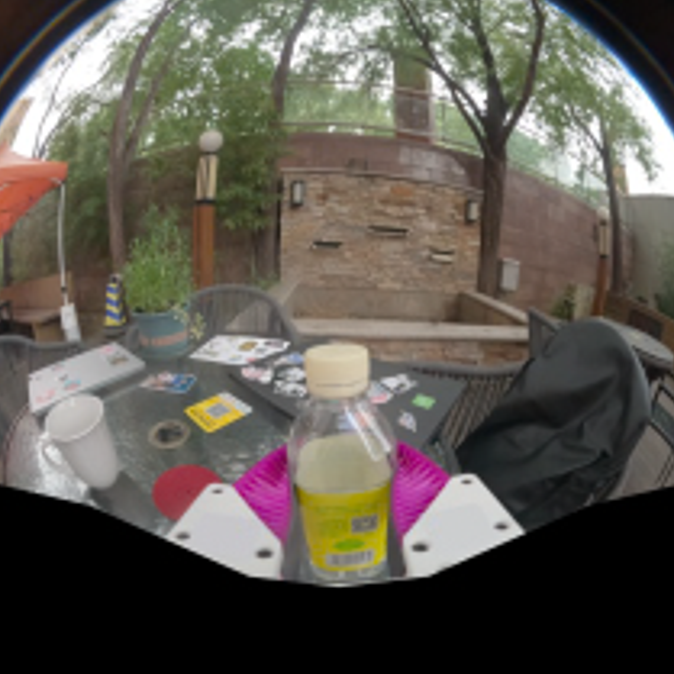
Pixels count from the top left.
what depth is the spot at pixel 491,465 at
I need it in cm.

Maybe 36 cm.

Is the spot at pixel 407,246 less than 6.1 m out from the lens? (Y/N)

Y

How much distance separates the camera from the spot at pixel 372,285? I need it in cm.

Around 324 cm.

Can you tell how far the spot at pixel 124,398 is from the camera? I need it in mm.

392 mm, roughly.

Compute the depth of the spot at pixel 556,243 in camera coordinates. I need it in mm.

Close to 3247 mm.

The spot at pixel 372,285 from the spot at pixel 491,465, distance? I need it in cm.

~300 cm

